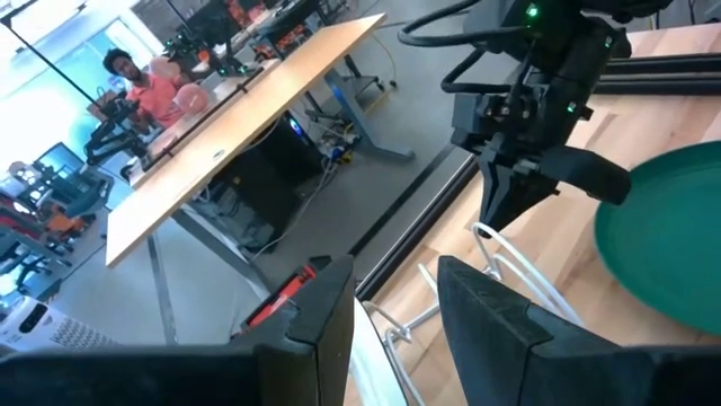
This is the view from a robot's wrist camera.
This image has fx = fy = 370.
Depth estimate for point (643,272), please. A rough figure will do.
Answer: 40 cm.
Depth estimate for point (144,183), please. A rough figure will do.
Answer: 207 cm.
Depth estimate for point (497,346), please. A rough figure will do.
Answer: 7 cm.
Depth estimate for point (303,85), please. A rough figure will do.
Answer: 179 cm.
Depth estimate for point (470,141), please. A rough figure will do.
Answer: 40 cm.
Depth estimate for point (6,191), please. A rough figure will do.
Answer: 354 cm.
